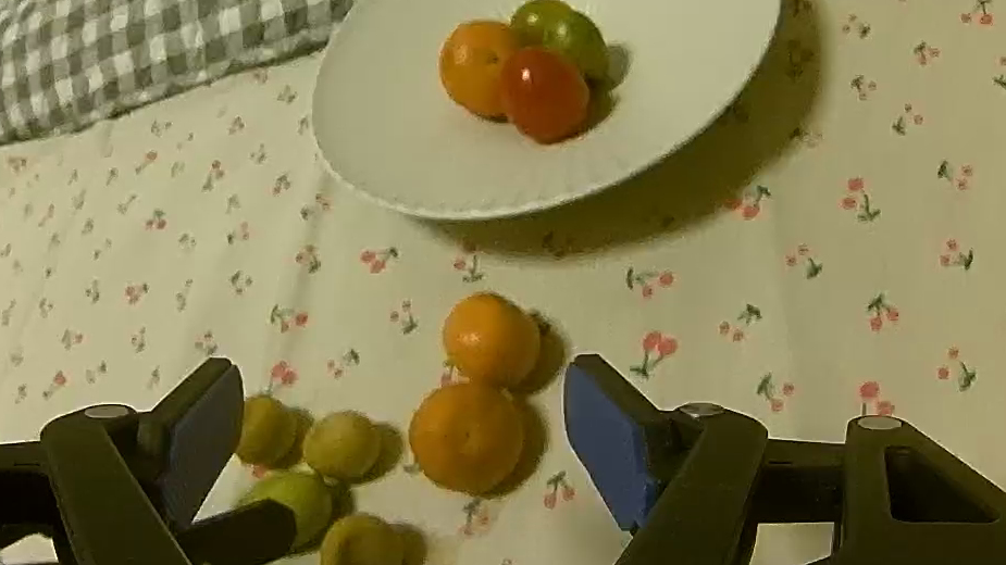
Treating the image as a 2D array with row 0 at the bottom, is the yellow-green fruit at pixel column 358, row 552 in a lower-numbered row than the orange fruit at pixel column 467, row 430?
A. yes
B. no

A

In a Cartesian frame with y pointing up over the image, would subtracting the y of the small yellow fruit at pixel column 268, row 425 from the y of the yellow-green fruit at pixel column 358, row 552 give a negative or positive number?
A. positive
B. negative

B

